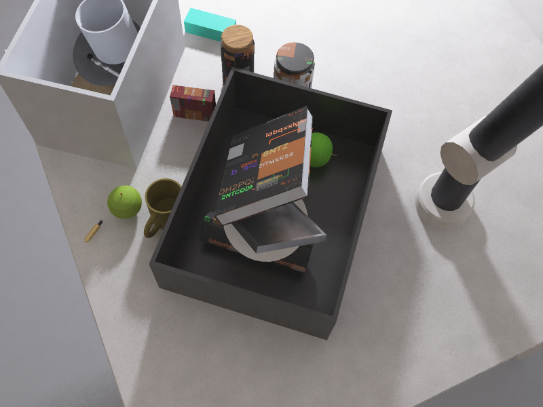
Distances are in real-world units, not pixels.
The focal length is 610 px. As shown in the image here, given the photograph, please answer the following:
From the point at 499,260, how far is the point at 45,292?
1448mm

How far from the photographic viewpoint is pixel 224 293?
0.95m

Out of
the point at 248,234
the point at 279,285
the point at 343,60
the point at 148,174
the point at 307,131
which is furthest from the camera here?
the point at 343,60

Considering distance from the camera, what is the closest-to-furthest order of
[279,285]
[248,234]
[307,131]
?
[248,234] < [307,131] < [279,285]

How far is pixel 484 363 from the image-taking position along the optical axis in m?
1.01

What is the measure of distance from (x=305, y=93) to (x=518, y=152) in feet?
1.46

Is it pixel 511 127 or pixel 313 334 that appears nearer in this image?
pixel 511 127

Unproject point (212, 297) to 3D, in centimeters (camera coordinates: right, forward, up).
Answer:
(-9.8, 99.6, -15.4)

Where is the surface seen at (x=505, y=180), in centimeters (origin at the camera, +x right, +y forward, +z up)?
(44.7, 116.0, 4.3)

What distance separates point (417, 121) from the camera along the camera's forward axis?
121.2cm

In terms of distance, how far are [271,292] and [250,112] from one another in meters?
0.37

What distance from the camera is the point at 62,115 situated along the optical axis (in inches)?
40.53

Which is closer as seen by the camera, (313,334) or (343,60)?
(313,334)

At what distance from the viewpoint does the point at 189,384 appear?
0.98m

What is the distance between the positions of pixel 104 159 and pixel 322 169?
0.41 m

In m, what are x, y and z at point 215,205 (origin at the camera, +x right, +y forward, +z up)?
(-0.103, 1.114, -0.003)

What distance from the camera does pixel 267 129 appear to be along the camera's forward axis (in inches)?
40.62

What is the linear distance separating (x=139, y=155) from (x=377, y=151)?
44.0cm

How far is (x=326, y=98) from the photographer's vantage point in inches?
42.94

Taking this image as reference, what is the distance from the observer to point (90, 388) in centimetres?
184.0

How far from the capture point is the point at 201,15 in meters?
1.27

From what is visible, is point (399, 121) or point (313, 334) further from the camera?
point (399, 121)

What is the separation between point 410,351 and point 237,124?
0.53 m
